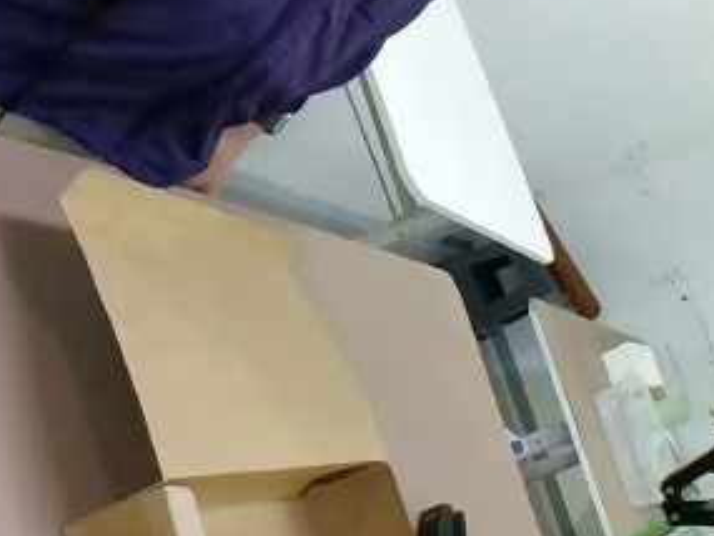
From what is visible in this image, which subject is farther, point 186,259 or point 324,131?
point 324,131

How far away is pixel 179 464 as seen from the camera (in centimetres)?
46.0

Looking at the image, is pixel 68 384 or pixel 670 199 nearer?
pixel 68 384

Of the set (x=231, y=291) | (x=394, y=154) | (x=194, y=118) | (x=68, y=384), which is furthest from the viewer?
(x=394, y=154)

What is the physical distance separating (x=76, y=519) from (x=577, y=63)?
8.028 feet

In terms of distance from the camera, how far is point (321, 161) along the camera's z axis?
2.587 m

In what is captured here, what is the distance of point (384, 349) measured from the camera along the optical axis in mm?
909

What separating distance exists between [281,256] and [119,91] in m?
0.180

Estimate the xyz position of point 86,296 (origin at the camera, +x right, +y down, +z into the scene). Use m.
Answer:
(-0.179, 0.015, 0.585)

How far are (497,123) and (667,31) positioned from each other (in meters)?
1.205

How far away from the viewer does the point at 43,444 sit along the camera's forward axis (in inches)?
19.64

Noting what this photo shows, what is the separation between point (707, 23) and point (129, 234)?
2.508 metres

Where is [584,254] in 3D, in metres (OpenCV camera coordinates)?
(0.888, -0.066, 3.483)

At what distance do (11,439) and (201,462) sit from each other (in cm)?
11.3

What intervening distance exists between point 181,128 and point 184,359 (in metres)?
0.226

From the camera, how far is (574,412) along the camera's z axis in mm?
1906

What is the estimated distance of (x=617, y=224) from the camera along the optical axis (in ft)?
11.250

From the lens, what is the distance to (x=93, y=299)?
58.9 centimetres

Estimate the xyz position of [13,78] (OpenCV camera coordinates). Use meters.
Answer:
(-0.238, -0.137, 0.596)

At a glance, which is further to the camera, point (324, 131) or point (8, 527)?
point (324, 131)

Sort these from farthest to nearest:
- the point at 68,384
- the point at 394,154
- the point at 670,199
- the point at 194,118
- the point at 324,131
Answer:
1. the point at 670,199
2. the point at 324,131
3. the point at 394,154
4. the point at 194,118
5. the point at 68,384

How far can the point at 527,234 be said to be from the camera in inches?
61.62

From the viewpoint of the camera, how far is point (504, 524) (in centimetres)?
98.1
